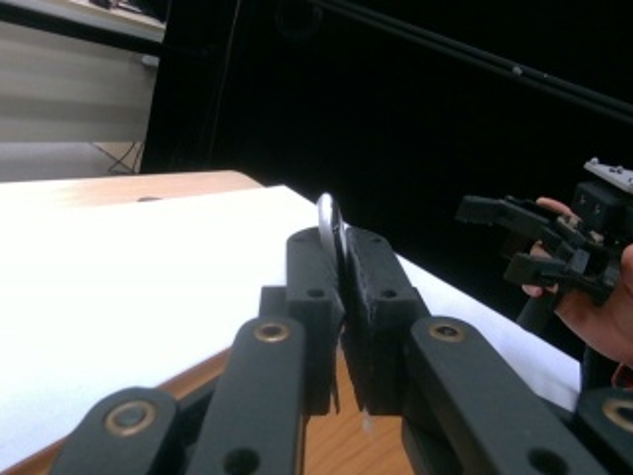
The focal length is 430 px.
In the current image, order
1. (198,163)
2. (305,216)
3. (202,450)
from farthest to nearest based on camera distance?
1. (198,163)
2. (305,216)
3. (202,450)

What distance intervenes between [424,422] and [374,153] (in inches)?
51.26

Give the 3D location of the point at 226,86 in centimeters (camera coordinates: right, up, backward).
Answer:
(-30.6, 51.2, -143.5)

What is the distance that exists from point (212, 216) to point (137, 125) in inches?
55.51

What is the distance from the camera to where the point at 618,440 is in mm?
54

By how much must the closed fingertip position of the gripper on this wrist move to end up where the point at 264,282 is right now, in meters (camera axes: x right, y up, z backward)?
(-0.058, -0.038, -0.326)

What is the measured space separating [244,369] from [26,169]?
1.709 meters

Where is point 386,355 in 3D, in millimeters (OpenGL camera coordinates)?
(13, -22, -81)

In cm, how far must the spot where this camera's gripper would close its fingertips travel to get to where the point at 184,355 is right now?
23.3

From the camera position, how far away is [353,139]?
53.63 inches

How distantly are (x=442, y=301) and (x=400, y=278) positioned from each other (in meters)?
0.508

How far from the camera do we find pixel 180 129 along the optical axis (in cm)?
143.4

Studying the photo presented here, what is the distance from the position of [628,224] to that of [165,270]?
39.3 centimetres

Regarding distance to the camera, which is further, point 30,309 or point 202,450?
point 30,309

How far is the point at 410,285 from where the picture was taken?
0.085 meters

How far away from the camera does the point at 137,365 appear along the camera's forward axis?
0.936 ft

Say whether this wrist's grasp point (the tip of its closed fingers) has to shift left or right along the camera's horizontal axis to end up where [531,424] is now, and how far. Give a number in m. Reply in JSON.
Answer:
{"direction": "right", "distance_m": 0.022}

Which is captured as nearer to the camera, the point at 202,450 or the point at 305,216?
the point at 202,450

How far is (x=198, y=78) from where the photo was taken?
1368 millimetres

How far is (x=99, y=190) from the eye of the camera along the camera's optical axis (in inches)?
19.86

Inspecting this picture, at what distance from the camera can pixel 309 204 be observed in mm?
694

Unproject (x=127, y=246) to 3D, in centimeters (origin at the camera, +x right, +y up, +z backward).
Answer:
(-18.1, -0.8, -40.0)

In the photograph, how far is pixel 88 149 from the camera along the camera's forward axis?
1.592m

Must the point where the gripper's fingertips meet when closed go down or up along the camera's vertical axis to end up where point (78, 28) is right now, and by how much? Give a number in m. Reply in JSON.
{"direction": "up", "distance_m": 0.506}

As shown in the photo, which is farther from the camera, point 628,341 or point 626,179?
point 628,341

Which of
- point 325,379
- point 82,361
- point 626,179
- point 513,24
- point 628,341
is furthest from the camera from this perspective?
point 513,24

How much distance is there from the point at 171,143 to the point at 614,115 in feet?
4.133
